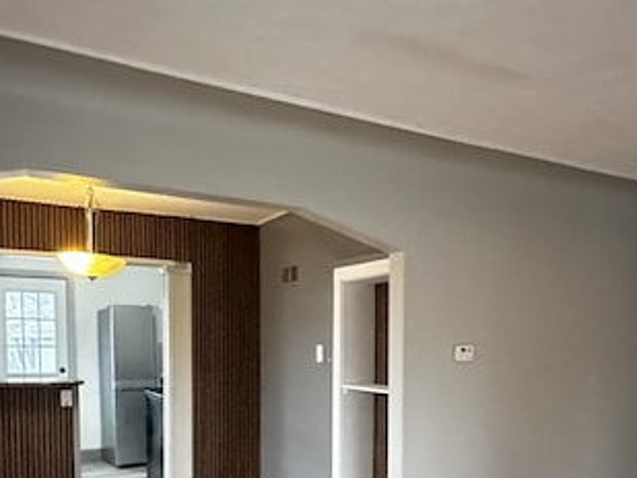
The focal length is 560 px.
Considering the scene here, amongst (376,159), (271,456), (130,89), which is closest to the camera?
(130,89)

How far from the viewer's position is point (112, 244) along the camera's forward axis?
173 inches

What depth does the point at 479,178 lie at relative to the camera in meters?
3.65

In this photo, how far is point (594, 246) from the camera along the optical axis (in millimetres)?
4210

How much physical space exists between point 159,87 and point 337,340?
2423 mm

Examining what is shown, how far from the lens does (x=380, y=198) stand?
321cm

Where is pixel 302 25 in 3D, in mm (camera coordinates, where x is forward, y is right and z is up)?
(1855, -75, 664)

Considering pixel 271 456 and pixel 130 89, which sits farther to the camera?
pixel 271 456

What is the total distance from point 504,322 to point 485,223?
2.03ft

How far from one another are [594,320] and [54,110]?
3666 millimetres

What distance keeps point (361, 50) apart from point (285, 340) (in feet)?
10.7

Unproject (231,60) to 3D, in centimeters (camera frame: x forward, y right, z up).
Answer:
(205, -33, 63)

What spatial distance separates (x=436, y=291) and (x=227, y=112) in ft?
5.25

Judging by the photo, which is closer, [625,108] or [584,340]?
[625,108]

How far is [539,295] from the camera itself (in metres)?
3.89

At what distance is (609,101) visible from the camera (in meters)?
2.69

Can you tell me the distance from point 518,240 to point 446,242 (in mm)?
591

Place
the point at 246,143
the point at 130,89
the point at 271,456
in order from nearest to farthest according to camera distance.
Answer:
the point at 130,89 < the point at 246,143 < the point at 271,456

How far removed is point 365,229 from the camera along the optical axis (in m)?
3.15

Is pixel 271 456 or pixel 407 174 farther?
pixel 271 456

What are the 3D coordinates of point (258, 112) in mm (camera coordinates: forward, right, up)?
(2650, -303, 579)

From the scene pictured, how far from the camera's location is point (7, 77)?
2.08 metres

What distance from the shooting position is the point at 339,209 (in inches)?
120
